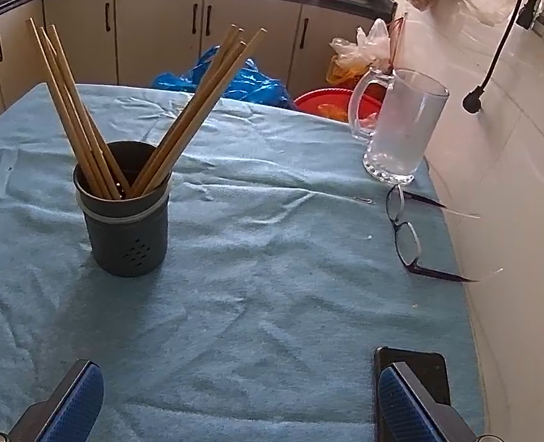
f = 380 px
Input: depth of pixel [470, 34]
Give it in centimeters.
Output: The depth is 66.5 centimeters.
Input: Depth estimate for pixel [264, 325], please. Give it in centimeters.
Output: That's 32.6 centimeters.
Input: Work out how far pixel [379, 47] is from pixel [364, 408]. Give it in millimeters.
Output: Close to 1128 millimeters.
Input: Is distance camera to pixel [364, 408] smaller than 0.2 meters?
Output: Nope.
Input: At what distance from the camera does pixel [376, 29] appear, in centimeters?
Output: That's 108.5 centimeters.
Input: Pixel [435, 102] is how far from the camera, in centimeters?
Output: I'd estimate 43.7 centimeters.
